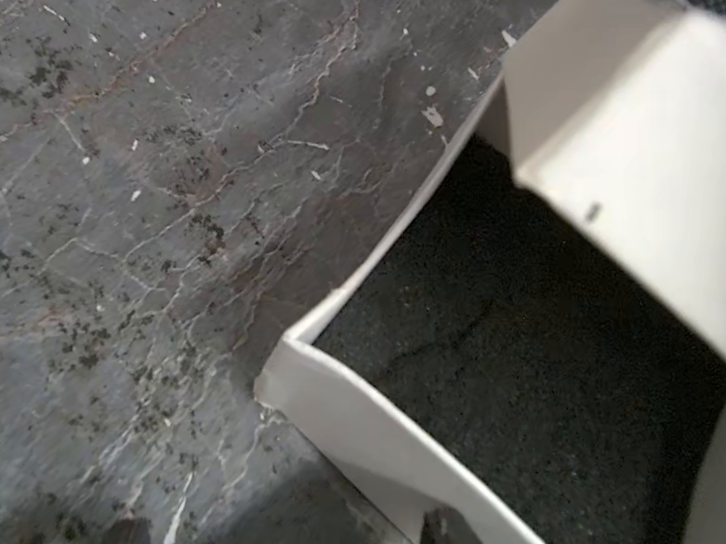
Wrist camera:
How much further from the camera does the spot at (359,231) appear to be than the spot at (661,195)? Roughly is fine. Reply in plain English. Depth difference is 7 centimetres.
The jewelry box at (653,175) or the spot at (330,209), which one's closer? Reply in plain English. The jewelry box at (653,175), it seems.
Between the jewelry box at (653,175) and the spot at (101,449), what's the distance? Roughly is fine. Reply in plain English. I'd say 9 centimetres.
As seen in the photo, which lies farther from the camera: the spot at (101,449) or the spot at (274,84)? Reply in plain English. The spot at (274,84).
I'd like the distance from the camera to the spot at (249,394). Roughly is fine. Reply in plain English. Maybe 12 centimetres.
